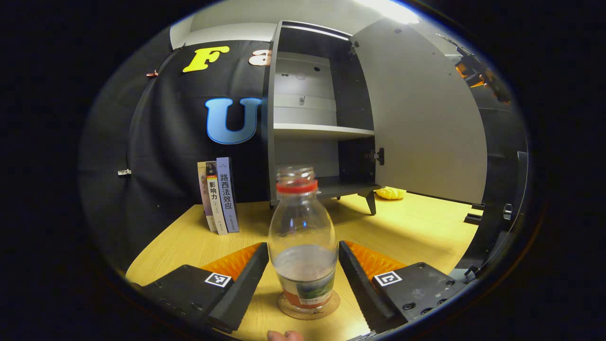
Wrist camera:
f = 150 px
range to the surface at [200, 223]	0.443 metres
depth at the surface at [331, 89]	0.676 metres
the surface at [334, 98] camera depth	0.681 metres
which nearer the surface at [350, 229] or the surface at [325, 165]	The surface at [350, 229]
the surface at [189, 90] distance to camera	0.550 metres
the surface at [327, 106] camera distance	0.671 metres
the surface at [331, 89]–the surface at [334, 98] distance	0.065 metres
